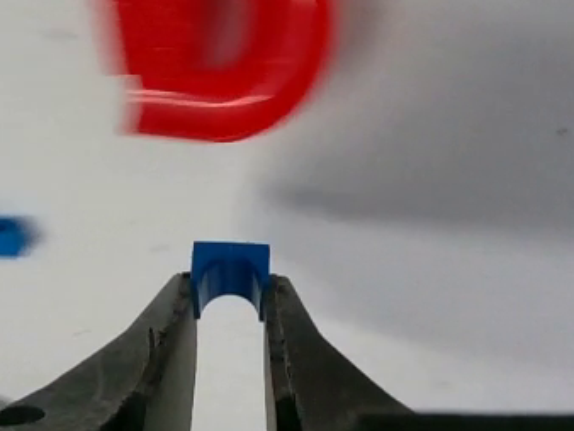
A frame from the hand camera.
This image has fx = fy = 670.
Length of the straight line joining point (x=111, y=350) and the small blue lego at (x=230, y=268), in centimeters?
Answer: ~4 centimeters
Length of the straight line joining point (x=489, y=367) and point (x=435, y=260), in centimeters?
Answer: ~5 centimeters
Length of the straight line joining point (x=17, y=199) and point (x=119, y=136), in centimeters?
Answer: ~4 centimeters
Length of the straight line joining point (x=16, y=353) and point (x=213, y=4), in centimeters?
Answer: ~18 centimeters
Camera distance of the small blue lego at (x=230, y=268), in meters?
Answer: Depth: 0.14 meters.
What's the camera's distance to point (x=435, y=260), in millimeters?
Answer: Approximately 174 millimeters.
